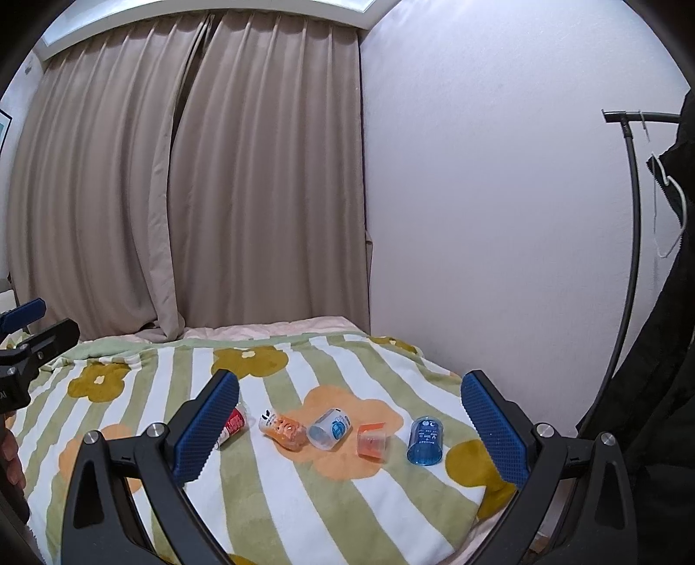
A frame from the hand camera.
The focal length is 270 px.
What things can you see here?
Bed, curtains, cups, an orange item, a red-labelled item, hanger, black rack, gripper
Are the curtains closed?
Yes, they are closed.
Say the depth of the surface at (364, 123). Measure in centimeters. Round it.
109
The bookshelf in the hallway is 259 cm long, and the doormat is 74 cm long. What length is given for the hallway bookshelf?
259 cm
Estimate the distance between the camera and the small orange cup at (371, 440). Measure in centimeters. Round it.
39
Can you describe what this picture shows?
A gripper's jaws face a bed with a green-and-white striped, flowered cover, on which a few cups and other small items lie in front of closed curtains.
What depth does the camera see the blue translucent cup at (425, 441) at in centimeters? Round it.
38
